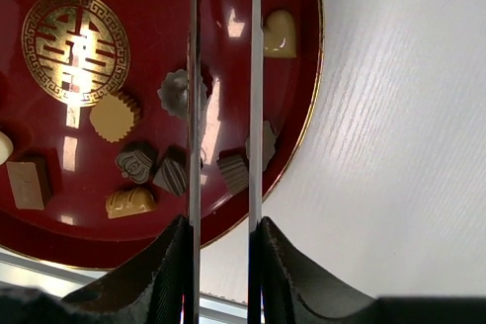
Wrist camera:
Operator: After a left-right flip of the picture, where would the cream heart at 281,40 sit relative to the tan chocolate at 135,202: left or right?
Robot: left
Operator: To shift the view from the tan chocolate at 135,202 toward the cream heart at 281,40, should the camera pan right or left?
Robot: right
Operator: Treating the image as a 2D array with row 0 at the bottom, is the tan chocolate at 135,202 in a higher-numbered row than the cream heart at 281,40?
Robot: no
